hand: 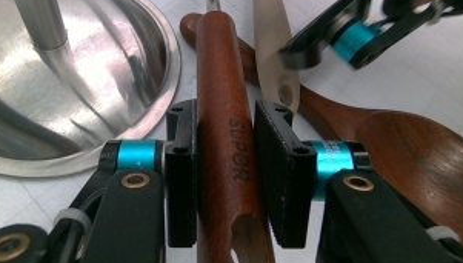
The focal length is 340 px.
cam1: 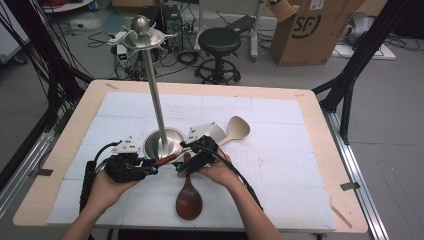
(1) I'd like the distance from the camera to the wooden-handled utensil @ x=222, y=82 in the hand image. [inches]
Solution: 3.9
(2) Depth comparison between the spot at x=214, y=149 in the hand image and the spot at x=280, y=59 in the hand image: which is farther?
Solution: spot at x=280, y=59 in the hand image
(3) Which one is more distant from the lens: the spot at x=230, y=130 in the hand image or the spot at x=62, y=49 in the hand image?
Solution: spot at x=62, y=49 in the hand image
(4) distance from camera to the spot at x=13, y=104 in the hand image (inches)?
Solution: 6.6
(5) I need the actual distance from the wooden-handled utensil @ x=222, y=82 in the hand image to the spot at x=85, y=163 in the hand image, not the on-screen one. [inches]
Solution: 4.0
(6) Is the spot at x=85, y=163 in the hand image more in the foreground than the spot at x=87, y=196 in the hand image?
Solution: No.
